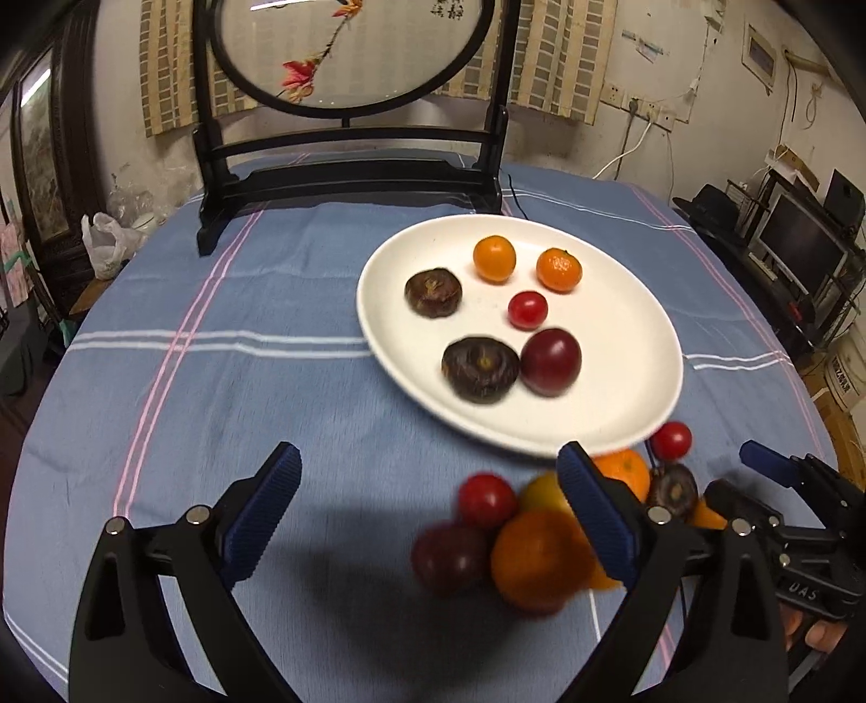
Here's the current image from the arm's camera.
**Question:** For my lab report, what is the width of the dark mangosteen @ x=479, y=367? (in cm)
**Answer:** 4.6

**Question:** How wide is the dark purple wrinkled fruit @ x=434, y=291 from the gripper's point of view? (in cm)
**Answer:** 4.2

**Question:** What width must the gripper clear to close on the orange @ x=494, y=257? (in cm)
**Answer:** 3.7

